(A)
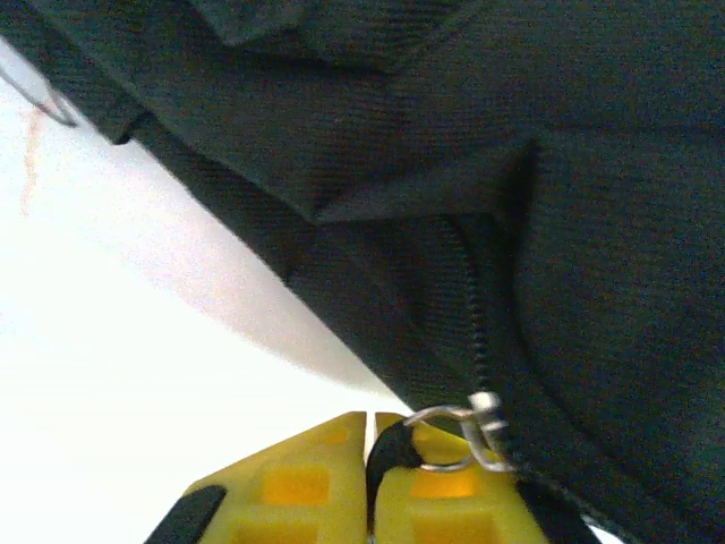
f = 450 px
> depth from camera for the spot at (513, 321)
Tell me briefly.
It's about 7.6 cm away.
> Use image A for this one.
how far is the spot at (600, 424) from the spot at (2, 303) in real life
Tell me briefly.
They're about 13.8 cm apart.
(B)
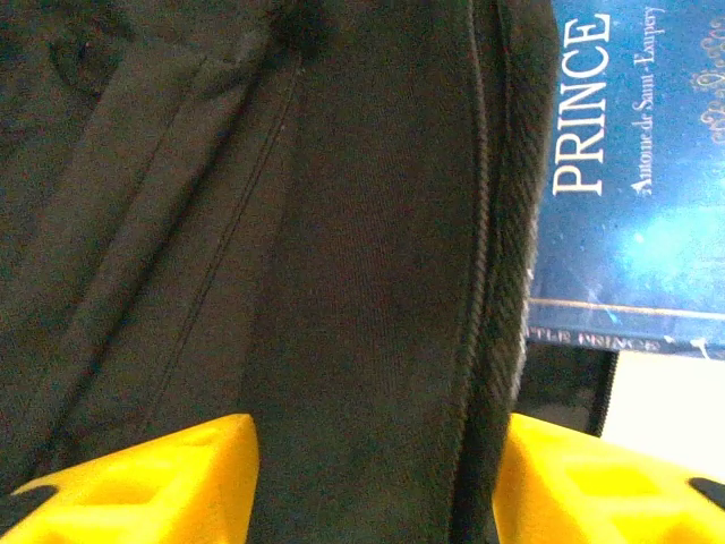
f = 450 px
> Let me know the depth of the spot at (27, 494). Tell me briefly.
Estimated at 6.2 cm.
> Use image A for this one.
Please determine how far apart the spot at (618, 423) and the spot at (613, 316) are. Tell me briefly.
Somewhere around 1.7 cm.
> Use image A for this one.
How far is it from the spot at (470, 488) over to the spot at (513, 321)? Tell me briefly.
About 2.8 cm.
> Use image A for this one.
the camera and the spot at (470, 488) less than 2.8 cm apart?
No
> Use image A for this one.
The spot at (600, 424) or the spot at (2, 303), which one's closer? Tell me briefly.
The spot at (600, 424) is nearer the lens.
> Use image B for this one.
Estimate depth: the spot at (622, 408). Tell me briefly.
25.4 cm.
